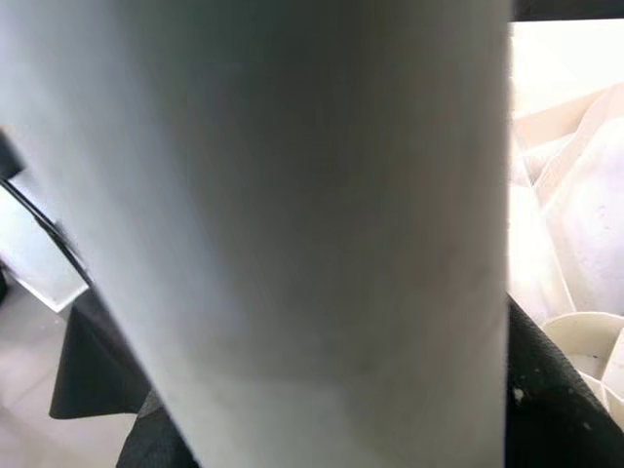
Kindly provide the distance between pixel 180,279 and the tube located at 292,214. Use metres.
0.020 metres

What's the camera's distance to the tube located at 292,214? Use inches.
1.9 inches

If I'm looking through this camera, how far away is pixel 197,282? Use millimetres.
55 millimetres

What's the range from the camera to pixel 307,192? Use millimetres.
49 millimetres

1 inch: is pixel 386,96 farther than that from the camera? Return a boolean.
true

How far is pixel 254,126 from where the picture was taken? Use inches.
1.8 inches

